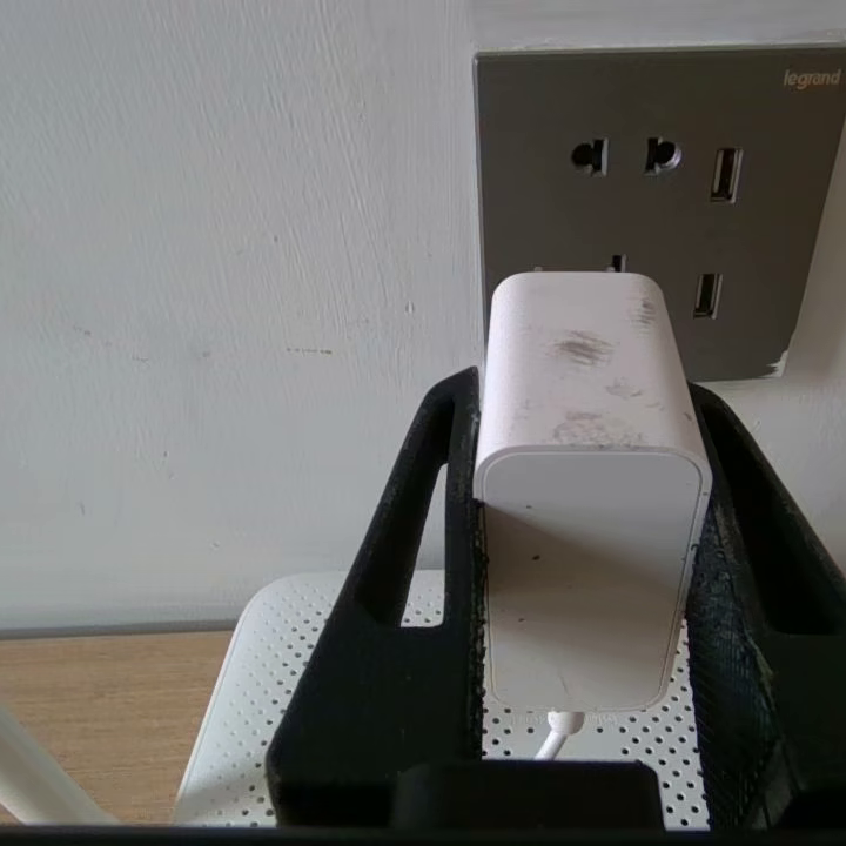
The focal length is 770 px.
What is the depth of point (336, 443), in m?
0.237
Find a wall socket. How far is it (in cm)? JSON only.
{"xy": [656, 150], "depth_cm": 17.8}
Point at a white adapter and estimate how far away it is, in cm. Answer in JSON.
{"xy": [593, 471], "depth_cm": 9.6}
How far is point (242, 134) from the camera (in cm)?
18.0
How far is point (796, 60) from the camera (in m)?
0.166
